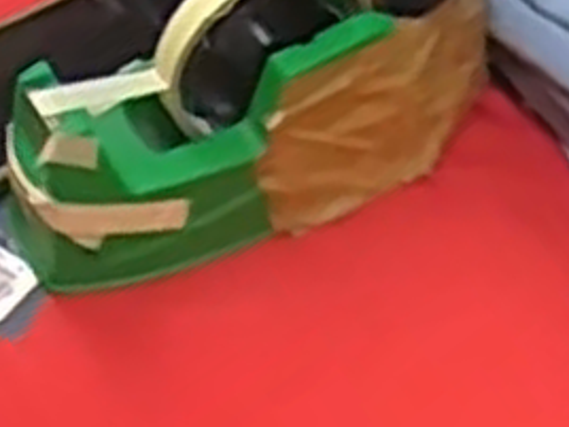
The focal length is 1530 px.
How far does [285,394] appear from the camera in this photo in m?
0.555

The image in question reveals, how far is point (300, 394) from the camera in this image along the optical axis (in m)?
0.554

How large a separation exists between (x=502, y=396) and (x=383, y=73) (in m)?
0.122

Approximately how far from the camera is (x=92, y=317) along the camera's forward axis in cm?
56.0

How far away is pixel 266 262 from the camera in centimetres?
57.3

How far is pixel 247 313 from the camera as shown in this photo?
564 mm

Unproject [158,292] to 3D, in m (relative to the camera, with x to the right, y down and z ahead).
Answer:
(-0.047, 0.029, 0.564)

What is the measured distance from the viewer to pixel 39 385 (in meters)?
0.552

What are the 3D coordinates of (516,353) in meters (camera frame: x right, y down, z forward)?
(0.082, 0.050, 0.552)

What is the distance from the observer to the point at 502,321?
1.834ft

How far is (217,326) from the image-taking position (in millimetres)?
562

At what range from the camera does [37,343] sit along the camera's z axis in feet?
1.822

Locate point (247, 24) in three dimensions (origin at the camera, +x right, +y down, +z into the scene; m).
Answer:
(-0.014, -0.070, 0.563)
